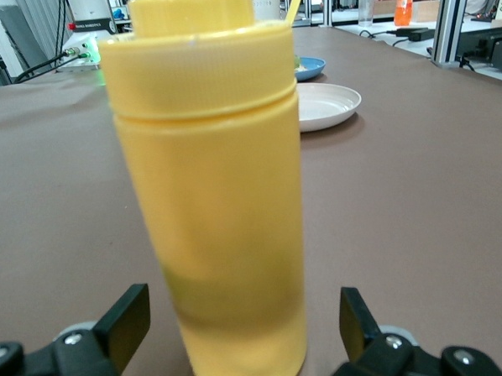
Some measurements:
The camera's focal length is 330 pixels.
[request] Looking at this photo, what's the depth of the cream-white plate at (x=327, y=105)? Tell me briefly.
[reply] About 52.9 cm.
[request] How far is the yellow bottle at (x=201, y=82) from the end of the gripper fingers? Tell me briefly.
[reply] 11.7 cm.
[request] In order to align with the cream-white plate at (x=327, y=105), should the arm translate left or right? Tell me briefly.
[reply] Right!
